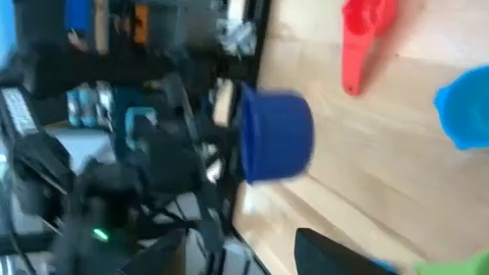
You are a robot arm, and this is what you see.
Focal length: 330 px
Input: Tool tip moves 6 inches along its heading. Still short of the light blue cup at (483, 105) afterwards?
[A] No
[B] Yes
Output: B
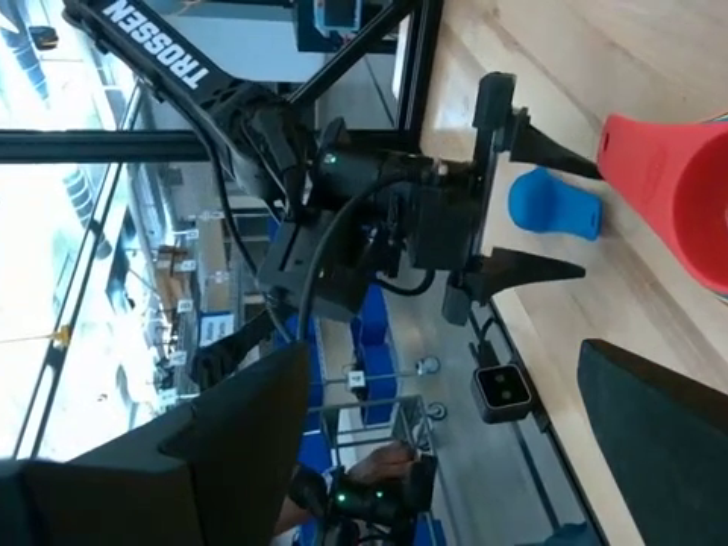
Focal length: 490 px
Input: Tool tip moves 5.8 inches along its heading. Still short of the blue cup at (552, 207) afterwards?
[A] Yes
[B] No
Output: A
